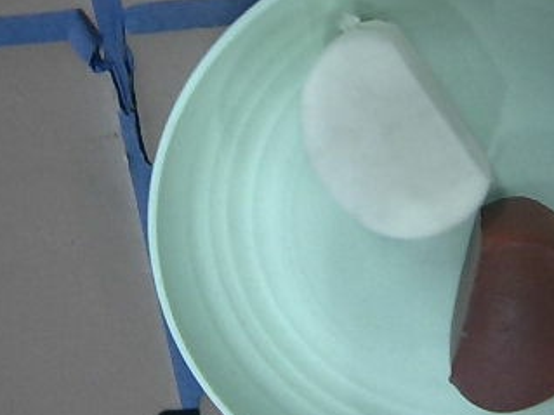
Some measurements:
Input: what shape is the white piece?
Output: Roughly a half-round with one flat side
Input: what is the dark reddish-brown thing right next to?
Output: It's next to the white piece, on the pale green dish.
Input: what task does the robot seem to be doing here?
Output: It looks like it's picking or placing food-like pieces on a dish.
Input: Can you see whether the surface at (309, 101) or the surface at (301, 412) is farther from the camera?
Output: the surface at (301, 412)
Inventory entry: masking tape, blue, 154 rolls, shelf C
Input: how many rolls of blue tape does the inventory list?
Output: The inventory lists 154 rolls.
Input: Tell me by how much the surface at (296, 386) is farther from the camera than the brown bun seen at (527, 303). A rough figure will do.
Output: 7 cm
